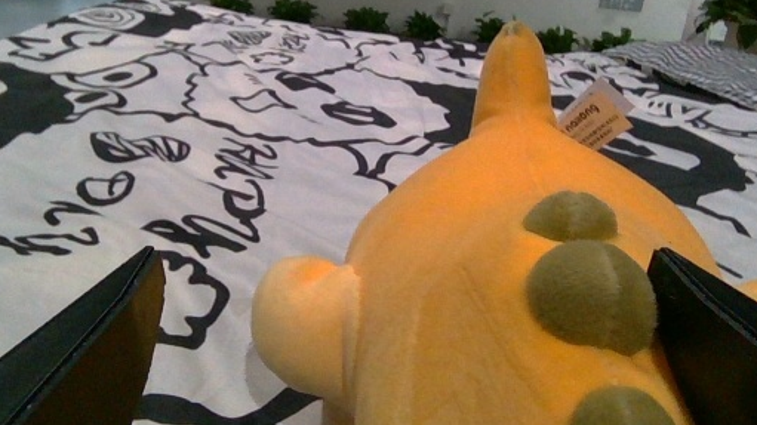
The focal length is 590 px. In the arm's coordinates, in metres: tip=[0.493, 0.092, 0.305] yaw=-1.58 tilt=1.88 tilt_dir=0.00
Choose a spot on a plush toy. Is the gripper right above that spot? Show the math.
Plush toy: at (471, 326)
Going straight down, the gripper lands at: (387, 416)
Error right in the picture ≈ 0.015 m
Error up in the picture ≈ 0.007 m
Picture right, in the arm's axes = (cos(yaw), sin(yaw)) = (cos(-1.58), sin(-1.58)) = (-0.009, -1.000)
Picture up, in the arm's axes = (-sin(yaw), cos(yaw)) = (1.000, -0.009)
Move = error right × picture right + error up × picture up = 0.015 × (-0.009, -1.000) + 0.007 × (1.000, -0.009) = (0.007, -0.015) m
New position = tip + move = (0.493, 0.092) + (0.007, -0.015) = (0.500, 0.077) m
Length of the move = √(0.007² + (-0.015)²) = 0.017 m
Lined up (within 0.02 m)? 0.017 < 0.02, so yes
